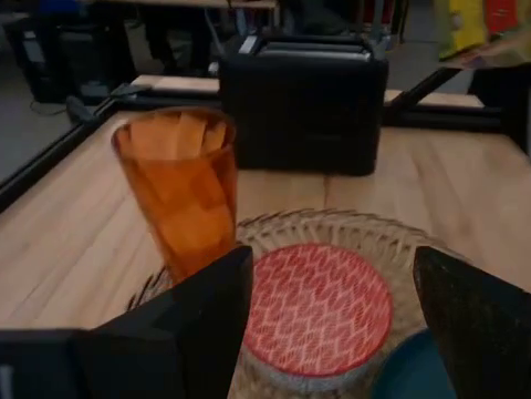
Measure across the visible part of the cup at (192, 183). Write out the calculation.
Physical size: about 7.5 cm
Opposite edges: (139, 207), (235, 164)
Size in the image = sqrt((235 - 139)^2 + (207 - 164)^2) = 105 px
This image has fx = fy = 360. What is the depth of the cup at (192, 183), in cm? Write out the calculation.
Depth = focal length * physical size / size in the image = 360 * 7.5 / 105 = 25.7 cm
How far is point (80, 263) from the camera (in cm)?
36.6
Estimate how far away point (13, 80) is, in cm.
312.9
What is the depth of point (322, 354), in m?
0.239
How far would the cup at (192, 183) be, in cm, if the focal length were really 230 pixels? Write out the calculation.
Depth = focal length * physical size / size in the image = 230 * 7.5 / 105 = 16.4 cm
